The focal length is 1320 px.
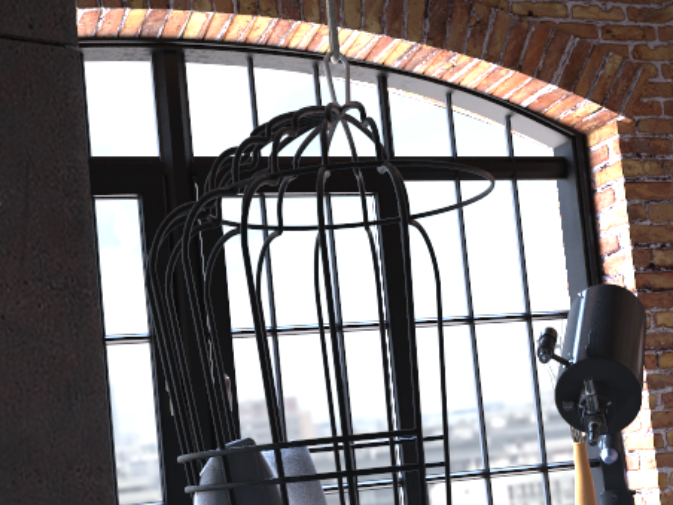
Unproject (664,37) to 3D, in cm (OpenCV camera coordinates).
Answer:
(114, -74, 457)

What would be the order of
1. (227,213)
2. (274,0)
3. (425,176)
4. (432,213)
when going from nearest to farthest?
(432,213) → (274,0) → (425,176) → (227,213)

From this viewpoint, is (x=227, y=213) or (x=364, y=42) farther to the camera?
(x=227, y=213)

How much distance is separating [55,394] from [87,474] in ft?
0.19

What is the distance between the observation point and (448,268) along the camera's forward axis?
4237 centimetres

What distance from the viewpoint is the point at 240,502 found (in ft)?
7.47

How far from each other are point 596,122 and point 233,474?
2.61m

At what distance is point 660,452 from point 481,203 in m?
38.6

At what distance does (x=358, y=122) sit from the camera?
105 inches

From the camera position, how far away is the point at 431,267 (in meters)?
42.4

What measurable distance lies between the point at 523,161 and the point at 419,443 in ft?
8.46

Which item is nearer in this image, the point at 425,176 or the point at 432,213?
the point at 432,213

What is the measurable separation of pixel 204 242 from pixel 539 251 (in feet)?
127

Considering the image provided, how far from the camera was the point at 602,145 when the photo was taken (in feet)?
14.9

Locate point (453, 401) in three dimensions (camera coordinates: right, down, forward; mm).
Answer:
(3720, 4736, 41692)

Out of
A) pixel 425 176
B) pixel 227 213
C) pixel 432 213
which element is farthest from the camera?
pixel 227 213

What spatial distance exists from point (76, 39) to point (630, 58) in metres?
3.78

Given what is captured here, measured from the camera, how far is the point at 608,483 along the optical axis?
3294mm

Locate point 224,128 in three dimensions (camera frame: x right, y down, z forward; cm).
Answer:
(-356, -392, 4305)

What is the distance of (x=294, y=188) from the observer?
4298mm

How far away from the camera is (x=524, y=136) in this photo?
4.83 meters

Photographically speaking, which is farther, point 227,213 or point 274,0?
point 227,213

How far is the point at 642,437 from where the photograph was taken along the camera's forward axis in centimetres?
432
